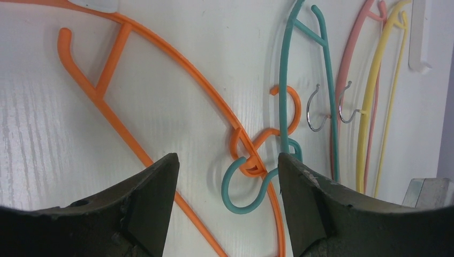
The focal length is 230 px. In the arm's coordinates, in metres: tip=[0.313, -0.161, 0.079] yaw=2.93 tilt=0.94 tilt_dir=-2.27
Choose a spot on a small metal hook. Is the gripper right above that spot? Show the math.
Small metal hook: pixel (308, 118)
Spot straight below the gripper: (186, 144)
Gap right in the image ≈ 0.163 m
Gap up in the image ≈ 0.020 m
Image right, in the arm's axes = (cos(yaw), sin(yaw)) = (cos(2.93), sin(2.93)) = (-0.978, 0.210)
Image up, in the arm's axes = (-sin(yaw), cos(yaw)) = (-0.210, -0.978)
Move = gap right * image right + gap up * image up = 0.163 * (-0.978, 0.210) + 0.020 * (-0.210, -0.978) = (-0.164, 0.015) m
Target = tip + move = (0.313, -0.161) + (-0.164, 0.015) = (0.149, -0.146) m
Distance to move = sqrt((-0.164)^2 + 0.015^2) = 0.165 m
Lined up (within 0.02 m)? 0.165 >= 0.02, so no
